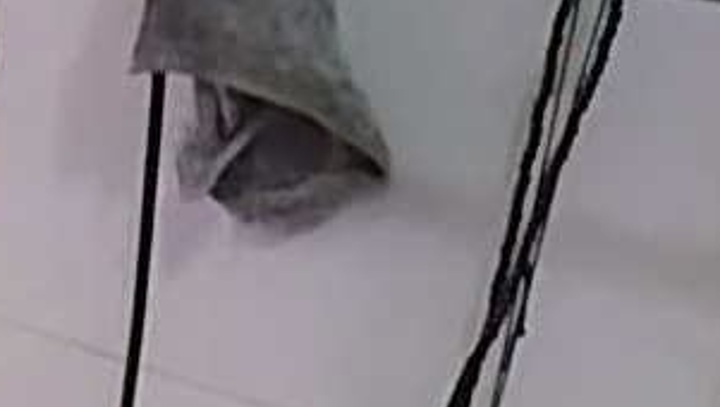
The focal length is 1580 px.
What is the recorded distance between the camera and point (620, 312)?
748mm

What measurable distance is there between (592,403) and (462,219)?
11.0 centimetres

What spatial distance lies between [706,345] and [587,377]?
0.288ft

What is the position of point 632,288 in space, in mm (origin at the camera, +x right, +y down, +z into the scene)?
(127, 40, 740)

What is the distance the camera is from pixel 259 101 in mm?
730

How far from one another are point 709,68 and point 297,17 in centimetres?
18.3

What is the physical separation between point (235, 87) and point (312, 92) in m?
0.037

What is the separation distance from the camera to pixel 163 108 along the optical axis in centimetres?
74.0

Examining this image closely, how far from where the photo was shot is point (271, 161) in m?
0.755

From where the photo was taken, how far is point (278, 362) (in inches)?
33.16

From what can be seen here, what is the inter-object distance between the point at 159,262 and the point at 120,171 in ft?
0.157

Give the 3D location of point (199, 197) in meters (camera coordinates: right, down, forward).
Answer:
(-0.077, -0.003, 0.756)

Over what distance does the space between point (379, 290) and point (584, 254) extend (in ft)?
0.346

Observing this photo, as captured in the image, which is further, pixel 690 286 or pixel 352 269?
pixel 352 269

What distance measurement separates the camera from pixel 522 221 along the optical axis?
66.8 cm

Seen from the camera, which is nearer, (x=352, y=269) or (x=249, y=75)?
(x=249, y=75)

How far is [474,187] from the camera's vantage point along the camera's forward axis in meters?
0.751

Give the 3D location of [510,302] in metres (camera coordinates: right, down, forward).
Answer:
(0.063, 0.042, 0.666)

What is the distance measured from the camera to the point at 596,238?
0.760 metres

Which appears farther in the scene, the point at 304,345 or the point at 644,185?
the point at 304,345

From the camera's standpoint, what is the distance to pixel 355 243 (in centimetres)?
81.6
